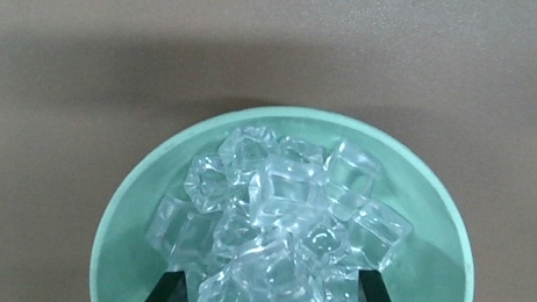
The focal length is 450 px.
Measure longest side of the ice near (245, 149).
2.5 centimeters

To pick up the ice near (245, 149), how wide is it across?
1.7 centimeters

